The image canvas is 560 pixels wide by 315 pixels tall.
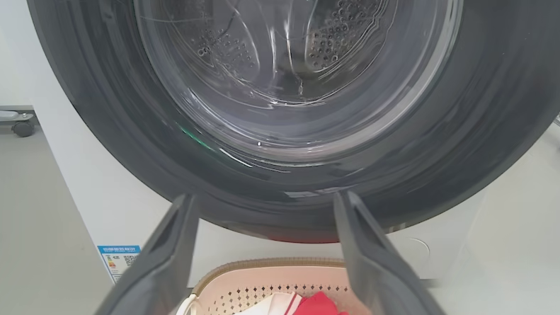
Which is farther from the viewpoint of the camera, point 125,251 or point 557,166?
point 557,166

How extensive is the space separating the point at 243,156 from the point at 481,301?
18.76 inches

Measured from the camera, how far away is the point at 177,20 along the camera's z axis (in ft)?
1.161

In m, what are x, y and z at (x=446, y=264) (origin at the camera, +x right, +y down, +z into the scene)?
(0.261, 0.168, 0.554)

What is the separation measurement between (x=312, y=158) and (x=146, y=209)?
0.783 ft

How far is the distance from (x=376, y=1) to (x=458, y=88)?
4.67 inches

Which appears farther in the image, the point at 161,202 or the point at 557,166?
the point at 557,166

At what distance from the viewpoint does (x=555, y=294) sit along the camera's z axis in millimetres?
593

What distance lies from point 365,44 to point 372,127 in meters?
0.091

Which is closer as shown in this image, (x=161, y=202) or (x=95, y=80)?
(x=95, y=80)

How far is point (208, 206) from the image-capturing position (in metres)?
0.395

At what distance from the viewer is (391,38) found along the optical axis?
36.3 centimetres

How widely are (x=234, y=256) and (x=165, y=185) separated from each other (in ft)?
0.609

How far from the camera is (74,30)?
0.956 feet

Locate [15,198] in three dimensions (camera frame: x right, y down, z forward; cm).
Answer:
(-63.1, 10.0, 78.0)

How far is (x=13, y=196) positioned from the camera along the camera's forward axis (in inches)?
30.86

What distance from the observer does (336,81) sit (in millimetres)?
402

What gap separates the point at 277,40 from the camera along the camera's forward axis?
384mm

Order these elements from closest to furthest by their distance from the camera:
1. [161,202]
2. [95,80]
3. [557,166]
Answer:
[95,80]
[161,202]
[557,166]

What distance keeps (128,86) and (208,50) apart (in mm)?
97

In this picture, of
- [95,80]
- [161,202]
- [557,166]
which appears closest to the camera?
[95,80]

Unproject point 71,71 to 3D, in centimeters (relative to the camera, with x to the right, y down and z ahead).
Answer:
(-19.4, -7.9, 30.5)

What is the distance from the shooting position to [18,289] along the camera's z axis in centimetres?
57.9
